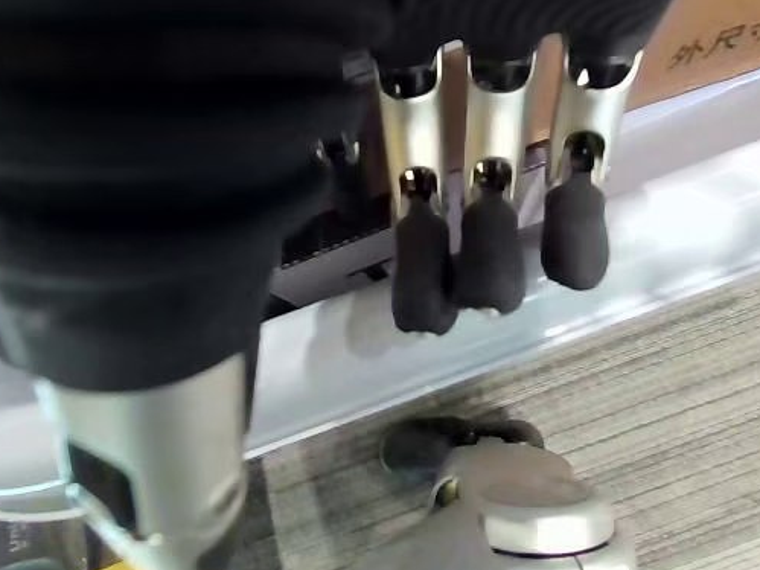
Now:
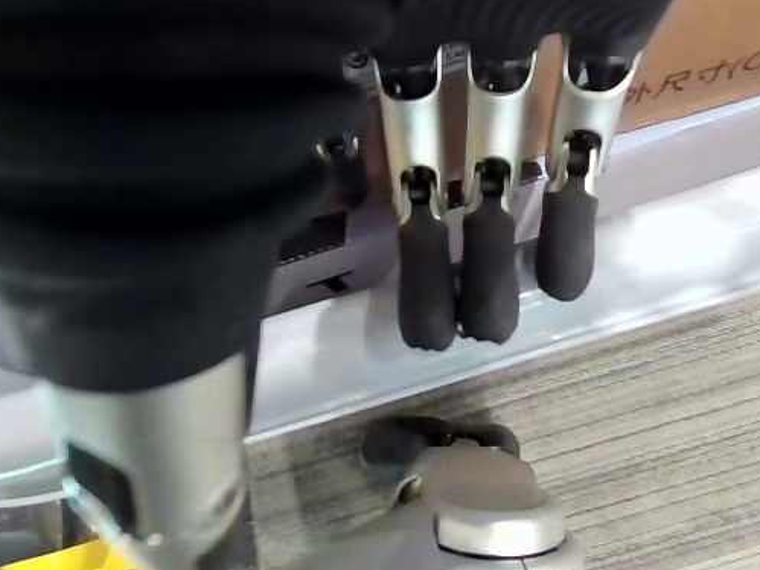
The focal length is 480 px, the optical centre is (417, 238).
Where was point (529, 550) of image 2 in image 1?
[581, 546]
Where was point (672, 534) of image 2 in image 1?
[704, 520]
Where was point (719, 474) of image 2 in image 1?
[747, 456]
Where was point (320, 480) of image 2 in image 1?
[342, 488]
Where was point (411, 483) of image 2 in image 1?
[447, 485]
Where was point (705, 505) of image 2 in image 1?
[736, 488]
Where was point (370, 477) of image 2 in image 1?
[395, 482]
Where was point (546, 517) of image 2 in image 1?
[592, 510]
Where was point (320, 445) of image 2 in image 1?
[340, 452]
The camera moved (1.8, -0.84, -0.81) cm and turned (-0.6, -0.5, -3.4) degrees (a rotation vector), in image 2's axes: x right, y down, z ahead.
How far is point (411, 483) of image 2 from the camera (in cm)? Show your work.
In image 1: (447, 485)
Lens distortion: small
With the camera's turn undone = (447, 485) rotated by (0.6, 0.5, 3.4) degrees = (437, 480)
Disparity in x = 437 - 411 = 26 px
Pixels from centre = 437 - 417 = 20 px
Depth = (focal length * move right - pixels from centre * move ahead) / disparity = (480 * 1.8 - 20 * (-0.81)) / 26 = (864 - (-16.2)) / 26 = 880.2 / 26 = 33.9 cm
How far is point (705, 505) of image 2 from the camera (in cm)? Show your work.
In image 1: (736, 488)
Lens distortion: small
With the camera's turn undone = (736, 488) rotated by (0.6, 0.5, 3.4) degrees = (725, 502)
Disparity in x = 725 - 705 = 20 px
Pixels from centre = 725 - 417 = 308 px
Depth = (focal length * move right - pixels from centre * move ahead) / disparity = (480 * 1.8 - 308 * (-0.81)) / 20 = (864 - (-249.48)) / 20 = 1113.48 / 20 = 55.7 cm
